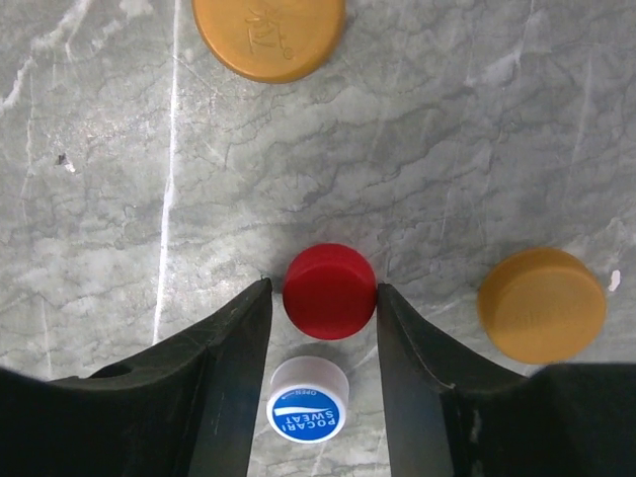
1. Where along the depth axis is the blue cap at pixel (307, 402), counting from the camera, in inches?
6.2 inches
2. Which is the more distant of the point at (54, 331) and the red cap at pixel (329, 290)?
the point at (54, 331)
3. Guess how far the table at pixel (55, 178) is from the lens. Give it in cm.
14.8 centimetres
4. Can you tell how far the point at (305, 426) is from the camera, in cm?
16.1 centimetres
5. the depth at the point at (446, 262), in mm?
149 millimetres
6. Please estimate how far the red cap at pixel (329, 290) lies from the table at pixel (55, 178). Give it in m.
0.097 metres
